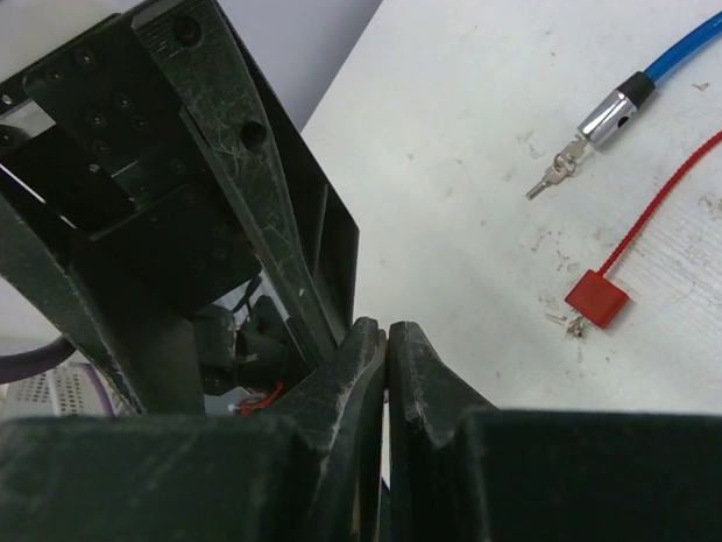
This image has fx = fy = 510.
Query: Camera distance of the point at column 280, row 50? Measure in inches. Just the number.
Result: 27.3
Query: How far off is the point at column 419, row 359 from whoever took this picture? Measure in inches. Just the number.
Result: 4.2
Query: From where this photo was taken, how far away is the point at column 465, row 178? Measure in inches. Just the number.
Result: 19.4
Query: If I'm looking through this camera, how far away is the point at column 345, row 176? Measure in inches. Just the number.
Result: 25.0
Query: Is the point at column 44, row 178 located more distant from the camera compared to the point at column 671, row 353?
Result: No.
